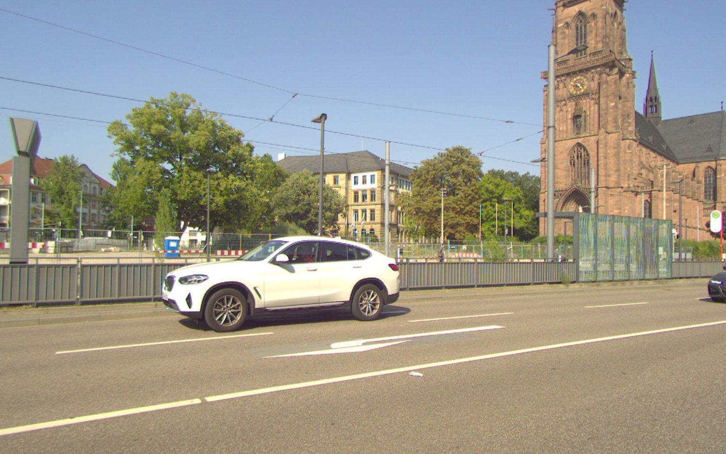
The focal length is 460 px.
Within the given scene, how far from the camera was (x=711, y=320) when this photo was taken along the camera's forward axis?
31.1 ft

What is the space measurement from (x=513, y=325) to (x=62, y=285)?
343 inches

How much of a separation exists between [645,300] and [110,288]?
13932 mm

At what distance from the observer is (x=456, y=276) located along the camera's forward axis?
15029mm

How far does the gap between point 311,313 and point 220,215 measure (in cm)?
5703

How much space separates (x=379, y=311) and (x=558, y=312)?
4.00 m

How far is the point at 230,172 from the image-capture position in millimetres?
61079

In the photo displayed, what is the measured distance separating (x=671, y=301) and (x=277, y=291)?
37.7 feet

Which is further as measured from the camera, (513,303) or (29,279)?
(513,303)

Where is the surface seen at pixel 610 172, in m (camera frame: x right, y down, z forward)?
(41.70, -8.85, 80.84)

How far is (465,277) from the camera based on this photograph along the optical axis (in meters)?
15.3

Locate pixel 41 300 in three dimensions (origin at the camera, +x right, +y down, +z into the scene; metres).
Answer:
(-6.48, 1.43, 9.05)

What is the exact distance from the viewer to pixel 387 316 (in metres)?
9.47

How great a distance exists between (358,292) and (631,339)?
4.60 meters

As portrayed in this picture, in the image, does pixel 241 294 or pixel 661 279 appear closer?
pixel 241 294

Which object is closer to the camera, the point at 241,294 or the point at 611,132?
the point at 241,294

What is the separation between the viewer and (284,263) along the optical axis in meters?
8.35

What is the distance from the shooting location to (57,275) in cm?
896

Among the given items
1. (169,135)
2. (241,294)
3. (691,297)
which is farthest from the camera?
(169,135)

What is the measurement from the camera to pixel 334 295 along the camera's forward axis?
885 centimetres

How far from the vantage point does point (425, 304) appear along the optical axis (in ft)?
38.3

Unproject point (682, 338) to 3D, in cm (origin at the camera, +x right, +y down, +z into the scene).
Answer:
(499, 167, 751)

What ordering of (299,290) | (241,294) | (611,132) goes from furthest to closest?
(611,132) > (299,290) > (241,294)
